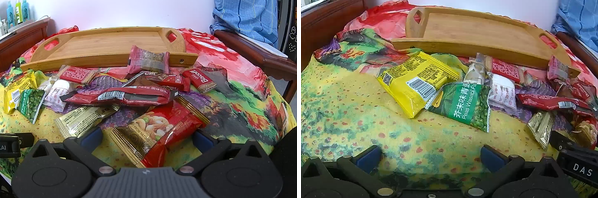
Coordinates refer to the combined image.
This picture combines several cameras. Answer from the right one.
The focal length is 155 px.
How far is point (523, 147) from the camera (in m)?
0.143
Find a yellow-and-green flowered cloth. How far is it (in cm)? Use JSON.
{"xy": [335, 112], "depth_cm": 16.3}
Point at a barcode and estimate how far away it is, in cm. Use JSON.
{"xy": [415, 81], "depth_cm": 17.4}
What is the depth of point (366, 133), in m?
0.148
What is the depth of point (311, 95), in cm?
18.4
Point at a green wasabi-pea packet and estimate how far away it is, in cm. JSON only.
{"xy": [465, 105], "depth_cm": 15.4}
